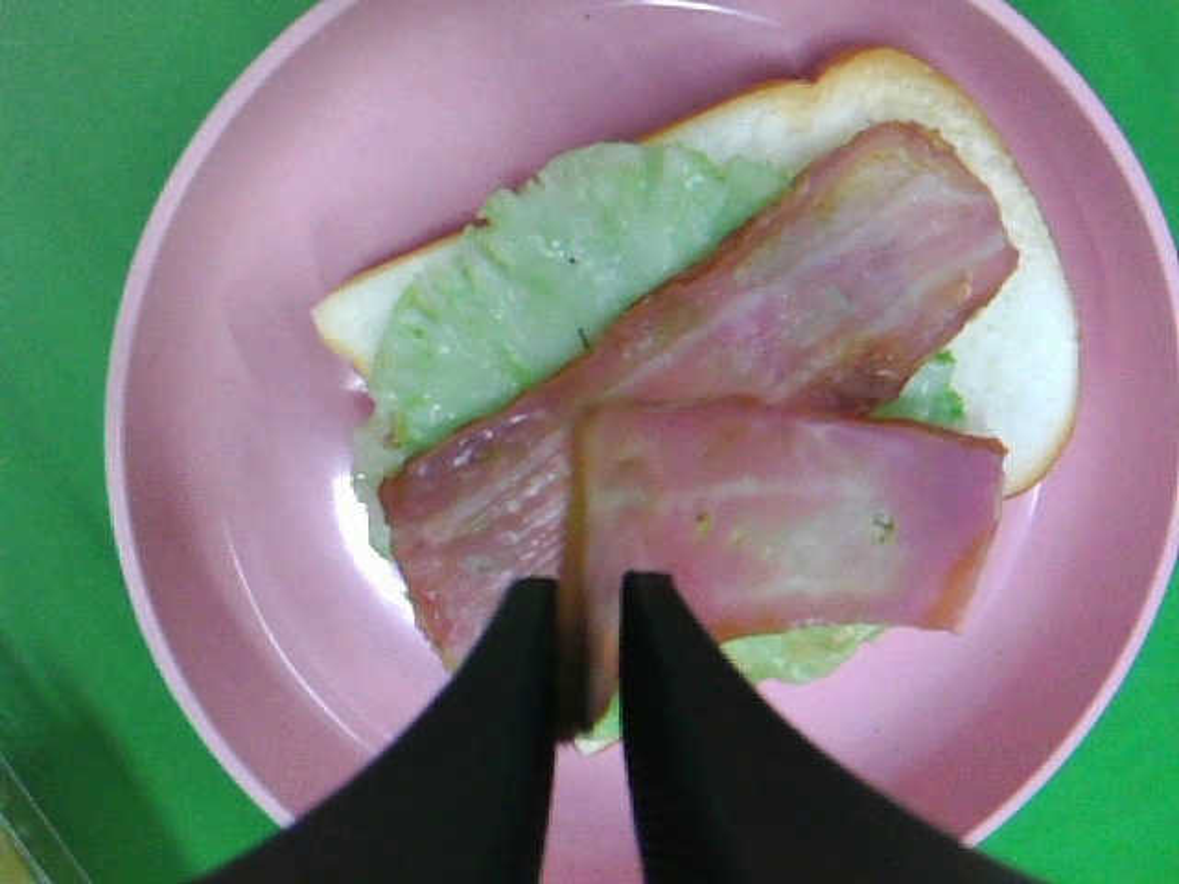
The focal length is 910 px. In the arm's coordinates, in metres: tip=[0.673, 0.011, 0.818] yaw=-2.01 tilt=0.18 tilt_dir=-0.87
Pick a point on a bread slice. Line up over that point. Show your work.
Bread slice: at (1017, 372)
Spot straight below the gripper: (559, 513)
Gap right in the picture ≈ 0.091 m
Gap up in the picture ≈ 0.026 m
Picture right, in the arm's axes = (cos(yaw), sin(yaw)) = (cos(-2.01), sin(-2.01)) = (-0.425, -0.905)
Picture up, in the arm's axes = (-sin(yaw), cos(yaw)) = (0.905, -0.425)
Move = gap right × picture right + gap up × picture up = 0.091 × (-0.425, -0.905) + 0.026 × (0.905, -0.425) = (-0.015, -0.093) m
Target = tip + move = (0.673, 0.011) + (-0.015, -0.093) = (0.658, -0.082) m
Distance to move = √((-0.015)² + (-0.093)²) = 0.094 m
Lined up to begin with (within 0.02 m)? 0.094 ≥ 0.02, so no
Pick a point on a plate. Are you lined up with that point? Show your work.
Plate: at (371, 129)
Spot straight below the gripper: (559, 513)
Gap right in the picture ≈ -0.037 m
Gap up in the picture ≈ 0.071 m
Picture right, in the arm's axes = (cos(yaw), sin(yaw)) = (cos(-2.01), sin(-2.01)) = (-0.425, -0.905)
Picture up, in the arm's axes = (-sin(yaw), cos(yaw)) = (0.905, -0.425)
Move = gap right × picture right + gap up × picture up = -0.037 × (-0.425, -0.905) + 0.071 × (0.905, -0.425) = (0.080, 0.003) m
Target = tip + move = (0.673, 0.011) + (0.080, 0.003) = (0.753, 0.014) m
Distance to move = √(0.080² + 0.003²) = 0.080 m
Lined up (within 0.02 m)? 0.080 ≥ 0.02, so no
